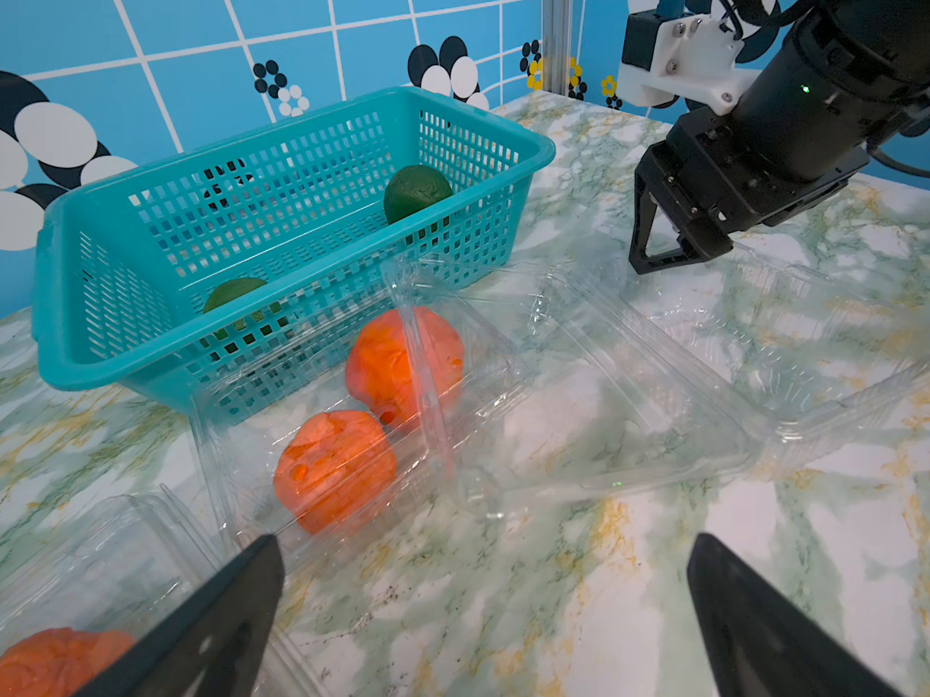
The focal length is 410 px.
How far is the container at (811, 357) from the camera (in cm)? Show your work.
Real size ~ 18.2 cm
Edge pixels: (736, 244), (879, 424)
Apparent size = sqrt((879 - 736)**2 + (424 - 244)**2) = 230 px
Distance = focal length * real size / apparent size = 410 * 18.2 / 230 = 32.4 cm
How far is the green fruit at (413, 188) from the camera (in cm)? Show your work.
Real size ~ 6.0 cm
Edge pixels: (383, 202), (442, 175)
Apparent size = sqrt((442 - 383)**2 + (202 - 175)**2) = 65 px
Distance = focal length * real size / apparent size = 410 * 6.0 / 65 = 37.8 cm
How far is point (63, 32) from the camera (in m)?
0.38
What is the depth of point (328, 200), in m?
0.47
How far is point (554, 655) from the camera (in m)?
0.20
